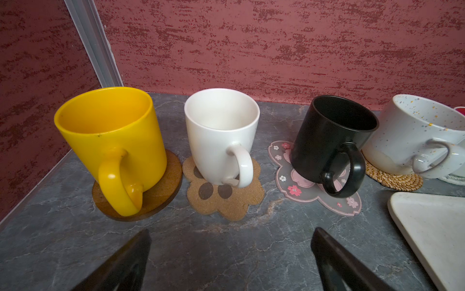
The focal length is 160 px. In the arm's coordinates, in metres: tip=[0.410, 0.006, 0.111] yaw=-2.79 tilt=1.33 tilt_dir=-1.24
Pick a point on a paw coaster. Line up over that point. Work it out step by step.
Paw coaster: at (226, 201)
Where the gripper would land: (221, 284)
Offset right in the image ≈ 0.004 m
Offset up in the image ≈ 0.080 m
Image right, in the arm's axes = (cos(yaw), sin(yaw)) = (cos(-2.79), sin(-2.79)) = (-0.939, -0.344)
Image up, in the arm's axes = (-sin(yaw), cos(yaw)) = (0.344, -0.939)
Move = offset right × image right + offset up × image up = 0.004 × (-0.939, -0.344) + 0.080 × (0.344, -0.939) = (0.024, -0.076) m
Goal = tip + move = (0.410, 0.006) + (0.024, -0.076) = (0.434, -0.070) m
Length of the move = √(0.024² + (-0.076)²) = 0.080 m
Already lined up (within 0.02 m)? 0.080 ≥ 0.02, so no
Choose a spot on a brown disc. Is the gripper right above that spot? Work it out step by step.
Brown disc: at (161, 192)
Where the gripper would land: (221, 284)
Offset right in the image ≈ -0.082 m
Offset up in the image ≈ 0.085 m
Image right, in the arm's axes = (cos(yaw), sin(yaw)) = (cos(-2.79), sin(-2.79)) = (-0.939, -0.344)
Image up, in the arm's axes = (-sin(yaw), cos(yaw)) = (0.344, -0.939)
Move = offset right × image right + offset up × image up = -0.082 × (-0.939, -0.344) + 0.085 × (0.344, -0.939) = (0.106, -0.052) m
Goal = tip + move = (0.410, 0.006) + (0.106, -0.052) = (0.516, -0.046) m
Length of the move = √(0.106² + (-0.052)²) = 0.118 m
Lined up (within 0.02 m)? 0.118 ≥ 0.02, so no
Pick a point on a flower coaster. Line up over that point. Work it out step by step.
Flower coaster: at (302, 192)
Where the gripper would land: (221, 284)
Offset right in the image ≈ 0.113 m
Offset up in the image ≈ 0.099 m
Image right, in the arm's axes = (cos(yaw), sin(yaw)) = (cos(-2.79), sin(-2.79)) = (-0.939, -0.344)
Image up, in the arm's axes = (-sin(yaw), cos(yaw)) = (0.344, -0.939)
Move = offset right × image right + offset up × image up = 0.113 × (-0.939, -0.344) + 0.099 × (0.344, -0.939) = (-0.072, -0.132) m
Goal = tip + move = (0.410, 0.006) + (-0.072, -0.132) = (0.338, -0.126) m
Length of the move = √((-0.072)² + (-0.132)²) = 0.150 m
Already lined up (within 0.02 m)? 0.150 ≥ 0.02, so no
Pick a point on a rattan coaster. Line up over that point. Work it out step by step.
Rattan coaster: at (392, 179)
Where the gripper would land: (221, 284)
Offset right in the image ≈ 0.272 m
Offset up in the image ≈ 0.126 m
Image right, in the arm's axes = (cos(yaw), sin(yaw)) = (cos(-2.79), sin(-2.79)) = (-0.939, -0.344)
Image up, in the arm's axes = (-sin(yaw), cos(yaw)) = (0.344, -0.939)
Move = offset right × image right + offset up × image up = 0.272 × (-0.939, -0.344) + 0.126 × (0.344, -0.939) = (-0.212, -0.212) m
Goal = tip + move = (0.410, 0.006) + (-0.212, -0.212) = (0.198, -0.206) m
Length of the move = √((-0.212)² + (-0.212)²) = 0.300 m
Already lined up (within 0.02 m)? 0.300 ≥ 0.02, so no
